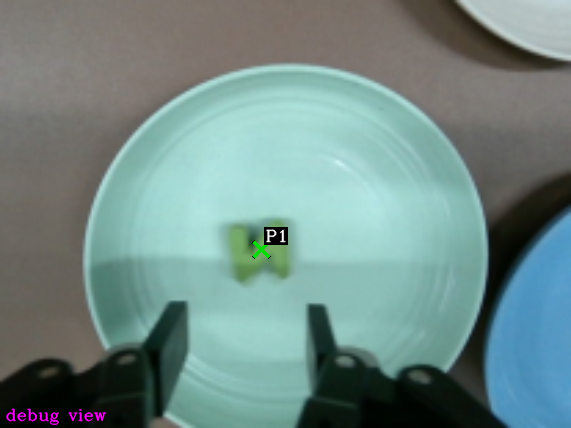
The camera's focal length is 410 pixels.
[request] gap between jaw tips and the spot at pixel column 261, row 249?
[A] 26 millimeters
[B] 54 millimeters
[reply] B
